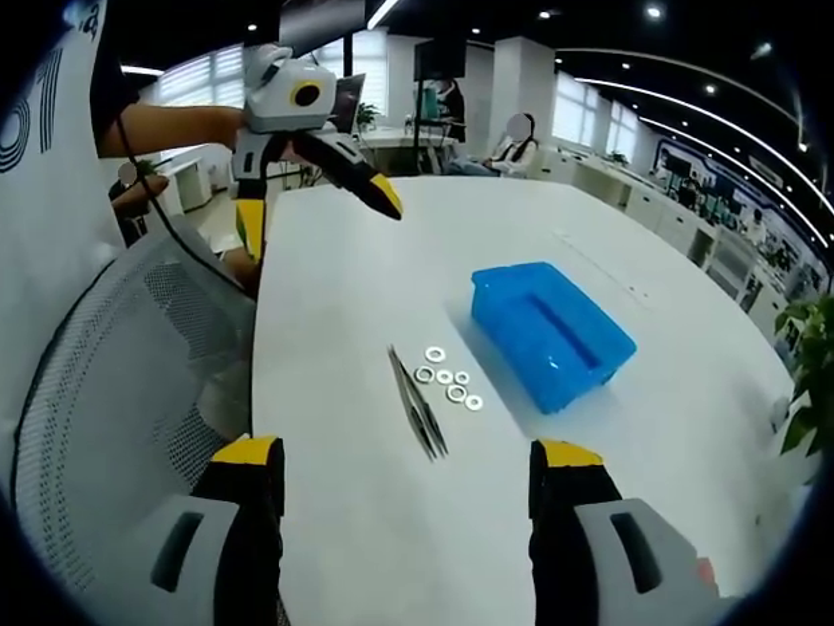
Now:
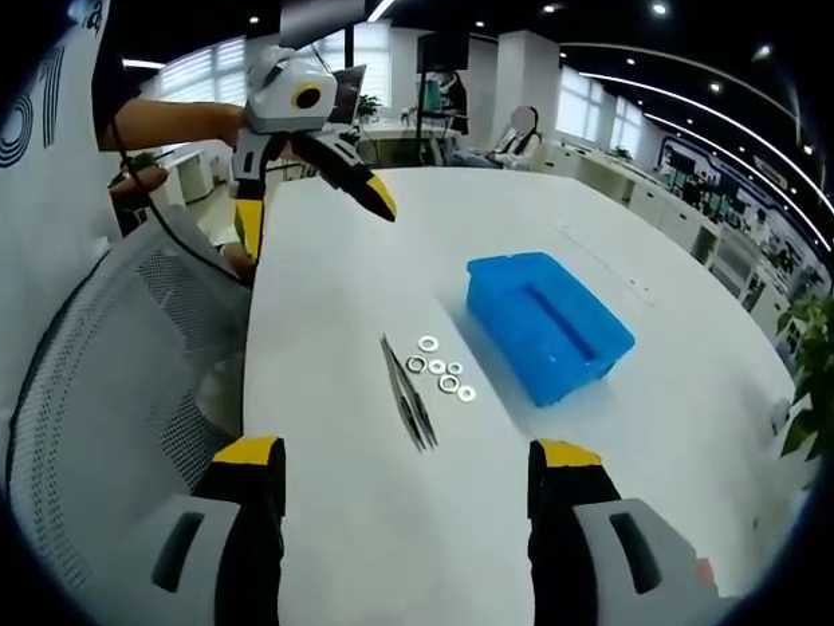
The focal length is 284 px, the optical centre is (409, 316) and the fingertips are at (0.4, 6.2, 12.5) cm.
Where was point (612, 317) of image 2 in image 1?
[613, 324]
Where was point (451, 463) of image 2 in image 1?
[457, 470]
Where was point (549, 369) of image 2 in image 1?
[553, 377]
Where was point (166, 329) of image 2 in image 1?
[172, 339]
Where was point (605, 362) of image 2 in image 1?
[607, 370]
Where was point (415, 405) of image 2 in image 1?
[425, 416]
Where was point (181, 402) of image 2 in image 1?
[188, 416]
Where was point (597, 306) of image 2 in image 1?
[599, 314]
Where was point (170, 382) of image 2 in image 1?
[176, 395]
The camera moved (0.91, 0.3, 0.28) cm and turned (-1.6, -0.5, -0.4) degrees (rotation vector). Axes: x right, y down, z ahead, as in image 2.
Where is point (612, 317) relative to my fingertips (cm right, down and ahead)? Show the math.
Same point in image 1: (613, 324)
Lens distortion: too large to triangulate
Depth by eye: about 24.1 cm
Right of the camera: about 21.0 cm
Down from the camera: about 0.1 cm
Offset = (right, down, depth) - fingertips = (21.0, 0.1, 24.1) - (0.4, 6.2, 12.5) = (20.6, -6.1, 11.6) cm
Between the fingers? no
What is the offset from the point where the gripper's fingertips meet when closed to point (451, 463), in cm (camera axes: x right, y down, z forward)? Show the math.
Same point in image 1: (457, 470)
Lens distortion: too large to triangulate
Depth by eye: about 18.9 cm
Right of the camera: about 3.1 cm
Down from the camera: about 10.9 cm
Offset = (right, down, depth) - fingertips = (3.1, 10.9, 18.9) - (0.4, 6.2, 12.5) = (2.7, 4.7, 6.4) cm
Between the fingers? no
